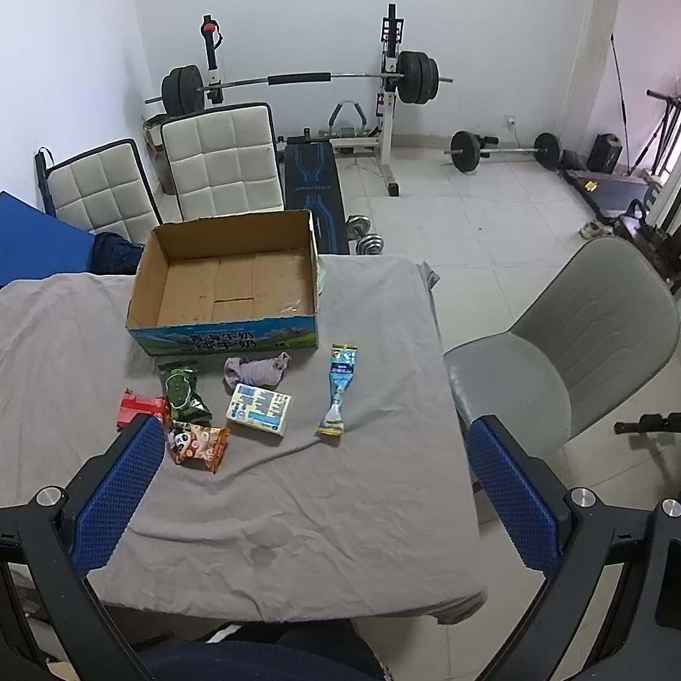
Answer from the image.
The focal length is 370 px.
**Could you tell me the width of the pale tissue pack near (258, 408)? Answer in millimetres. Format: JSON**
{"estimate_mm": 64}

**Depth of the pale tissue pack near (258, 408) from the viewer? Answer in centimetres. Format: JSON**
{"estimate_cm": 55.7}

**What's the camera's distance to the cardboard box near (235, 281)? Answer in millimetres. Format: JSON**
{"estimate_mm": 748}

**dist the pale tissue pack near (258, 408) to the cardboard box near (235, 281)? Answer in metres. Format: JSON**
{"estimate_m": 0.296}

